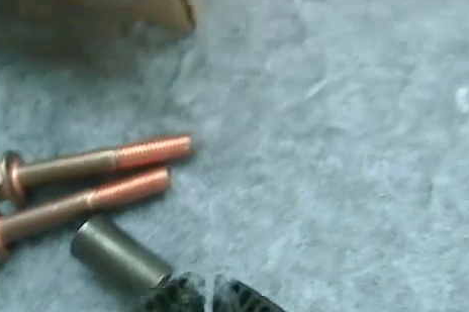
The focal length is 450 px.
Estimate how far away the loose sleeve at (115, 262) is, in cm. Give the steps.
True size ≈ 1.8 cm
Endpoints: (104, 279), (133, 239)
Size in the image = √((133 − 104)² + (279 − 239)²) = 49 px
Distance from the camera = focal length × true size / size in the image = 450 × 1.8 / 49 = 16.5 cm
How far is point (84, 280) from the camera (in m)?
0.173
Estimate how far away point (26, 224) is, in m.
0.166
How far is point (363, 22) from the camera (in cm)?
17.3
